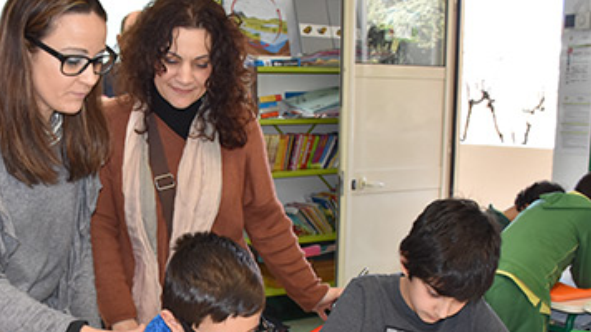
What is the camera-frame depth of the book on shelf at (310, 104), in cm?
491.4
